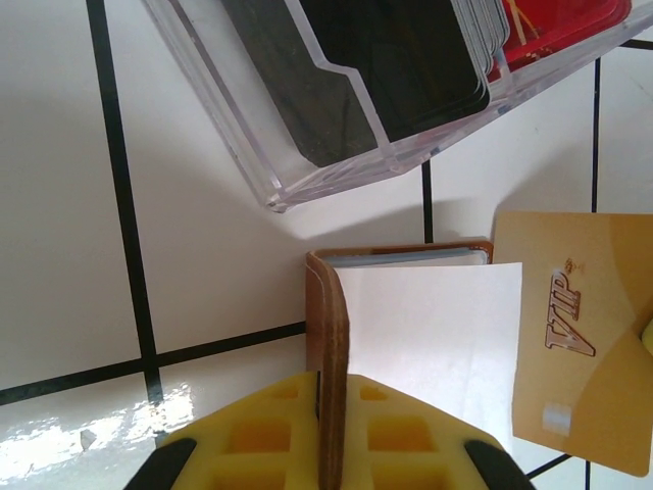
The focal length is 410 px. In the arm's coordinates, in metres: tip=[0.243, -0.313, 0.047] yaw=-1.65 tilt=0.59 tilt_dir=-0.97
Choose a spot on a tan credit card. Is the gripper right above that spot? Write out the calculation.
Tan credit card: at (584, 383)
Spot straight below the gripper: (272, 343)
Offset right in the picture ≈ 0.101 m
Offset up in the picture ≈ -0.019 m
Picture right, in the arm's axes = (cos(yaw), sin(yaw)) = (cos(-1.65), sin(-1.65)) = (-0.079, -0.997)
Picture up, in the arm's axes = (-sin(yaw), cos(yaw)) = (0.997, -0.079)
Move = offset right * picture right + offset up * picture up = 0.101 * (-0.079, -0.997) + (-0.019) * (0.997, -0.079) = (-0.027, -0.099) m
Goal = tip + move = (0.243, -0.313) + (-0.027, -0.099) = (0.216, -0.412) m
Distance to move = sqrt((-0.027)^2 + (-0.099)^2) = 0.103 m
Lined up (within 0.02 m)? 0.103 >= 0.02, so no
